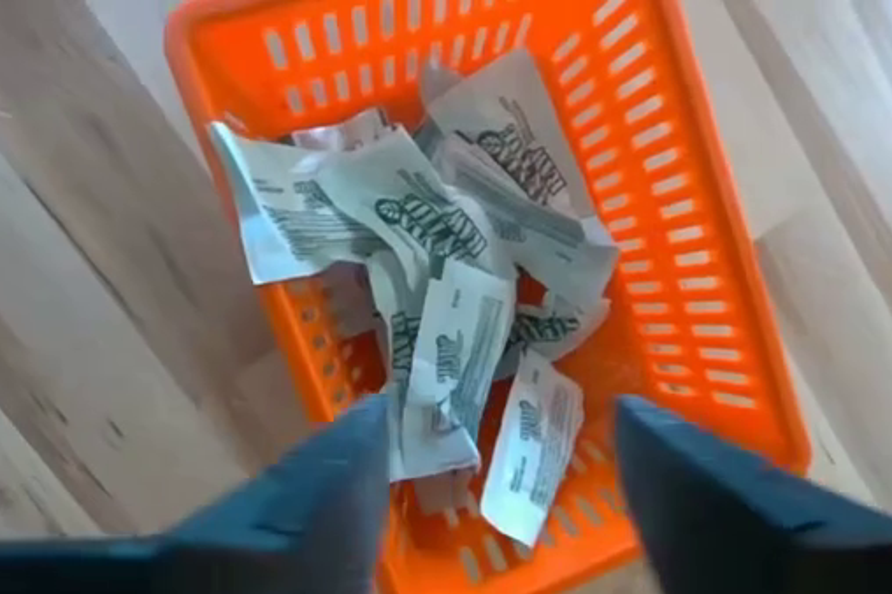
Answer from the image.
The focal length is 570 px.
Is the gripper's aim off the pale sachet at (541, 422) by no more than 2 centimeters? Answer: no
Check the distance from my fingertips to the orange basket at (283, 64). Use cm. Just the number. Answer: 10.2
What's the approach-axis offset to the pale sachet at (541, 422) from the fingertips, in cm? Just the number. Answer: 4.9
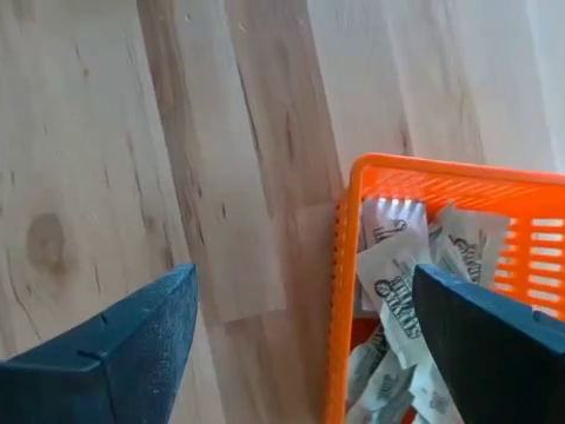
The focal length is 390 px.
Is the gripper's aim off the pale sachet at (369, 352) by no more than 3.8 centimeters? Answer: no
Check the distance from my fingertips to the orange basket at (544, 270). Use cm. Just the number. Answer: 14.4
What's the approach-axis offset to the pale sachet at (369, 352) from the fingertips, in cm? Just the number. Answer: 6.2
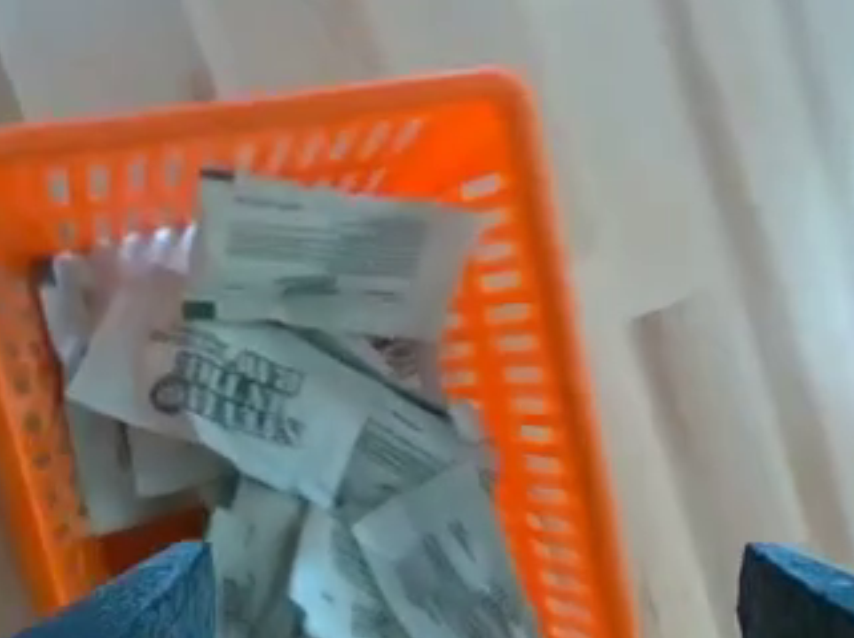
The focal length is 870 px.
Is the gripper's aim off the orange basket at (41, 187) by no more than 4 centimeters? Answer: no
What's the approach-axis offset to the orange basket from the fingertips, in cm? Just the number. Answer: 6.5
